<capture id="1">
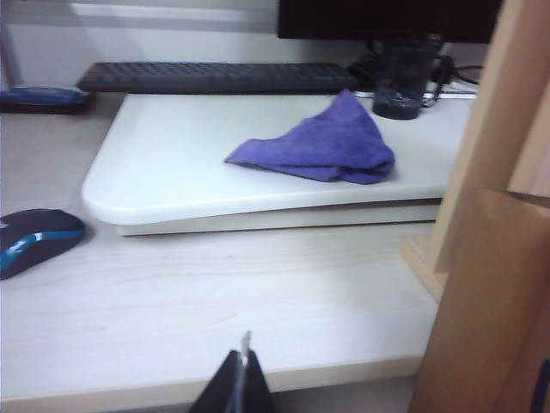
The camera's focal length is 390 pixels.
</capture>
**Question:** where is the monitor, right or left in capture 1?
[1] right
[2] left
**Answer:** 1

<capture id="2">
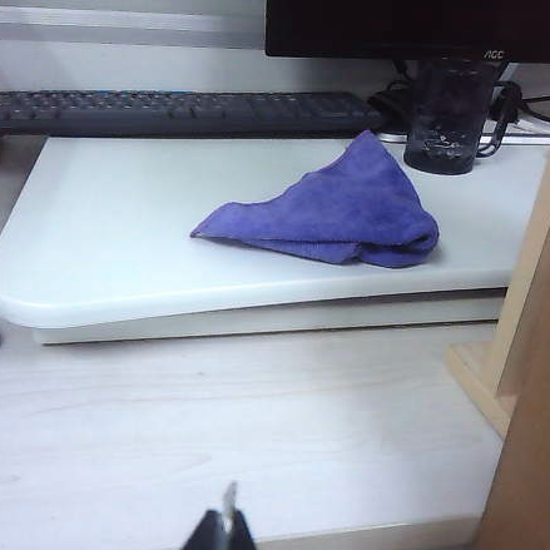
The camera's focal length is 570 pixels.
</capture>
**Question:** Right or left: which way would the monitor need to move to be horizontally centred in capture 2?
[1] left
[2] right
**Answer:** 1

